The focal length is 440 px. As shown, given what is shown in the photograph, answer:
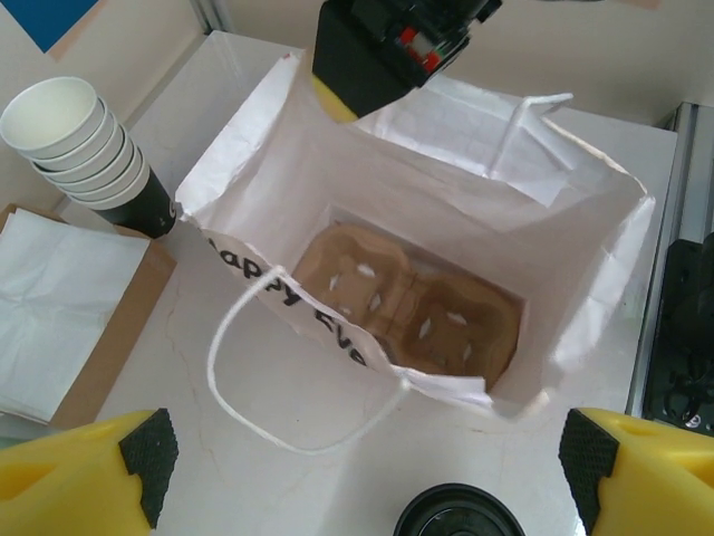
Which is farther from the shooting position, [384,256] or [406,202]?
[384,256]

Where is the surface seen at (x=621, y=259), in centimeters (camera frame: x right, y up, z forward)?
(12.7, 0.4, 20.9)

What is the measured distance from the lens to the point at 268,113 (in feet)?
0.831

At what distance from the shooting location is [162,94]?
2.197 ft

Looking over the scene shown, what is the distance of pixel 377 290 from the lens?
1.310ft

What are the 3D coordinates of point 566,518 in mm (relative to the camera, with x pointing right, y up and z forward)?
(179, -216, 373)

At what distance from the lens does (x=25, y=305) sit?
1.534 ft

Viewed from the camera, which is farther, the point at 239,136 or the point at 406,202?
the point at 406,202

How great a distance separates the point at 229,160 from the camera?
239mm

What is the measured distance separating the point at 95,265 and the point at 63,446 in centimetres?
48.2

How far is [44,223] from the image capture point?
0.515 meters

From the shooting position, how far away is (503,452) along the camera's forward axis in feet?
1.314

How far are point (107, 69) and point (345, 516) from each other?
0.651m

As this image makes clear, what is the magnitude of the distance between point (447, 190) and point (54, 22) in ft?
1.824

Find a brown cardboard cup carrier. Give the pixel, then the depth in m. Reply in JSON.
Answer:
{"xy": [407, 307], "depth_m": 0.396}

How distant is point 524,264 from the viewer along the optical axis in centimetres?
30.9

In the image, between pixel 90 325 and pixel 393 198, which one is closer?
pixel 393 198
